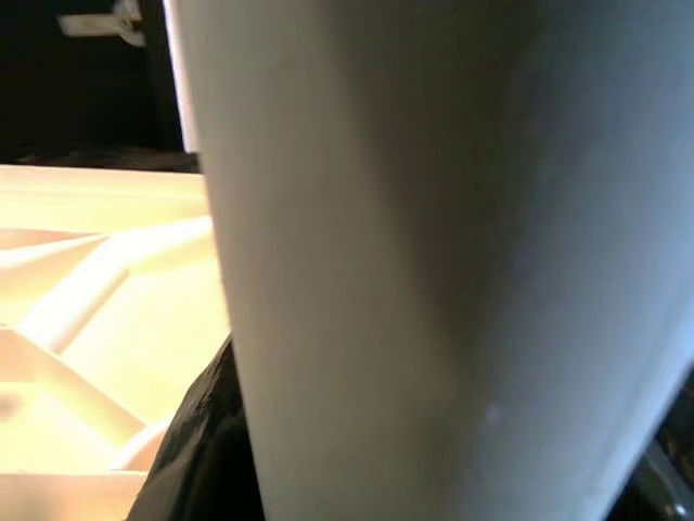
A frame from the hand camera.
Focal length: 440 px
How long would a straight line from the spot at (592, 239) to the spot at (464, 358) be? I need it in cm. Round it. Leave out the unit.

2

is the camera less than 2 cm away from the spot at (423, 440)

No

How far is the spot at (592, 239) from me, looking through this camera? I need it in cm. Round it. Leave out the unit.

5

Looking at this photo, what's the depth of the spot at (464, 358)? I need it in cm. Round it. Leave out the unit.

5

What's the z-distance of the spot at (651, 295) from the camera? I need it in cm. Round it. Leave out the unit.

5

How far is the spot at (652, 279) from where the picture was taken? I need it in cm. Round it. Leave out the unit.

5

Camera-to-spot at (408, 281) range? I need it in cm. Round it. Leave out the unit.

5

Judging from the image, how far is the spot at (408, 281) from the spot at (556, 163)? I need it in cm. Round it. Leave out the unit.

2

